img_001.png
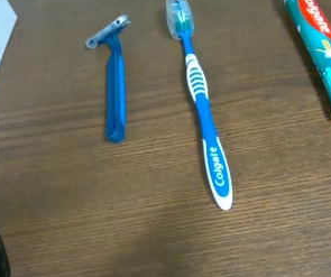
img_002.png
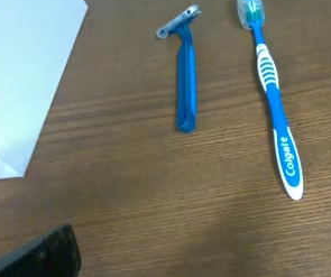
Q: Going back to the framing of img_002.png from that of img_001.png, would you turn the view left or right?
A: Left
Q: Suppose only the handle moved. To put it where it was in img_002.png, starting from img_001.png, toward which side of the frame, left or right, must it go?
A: Right
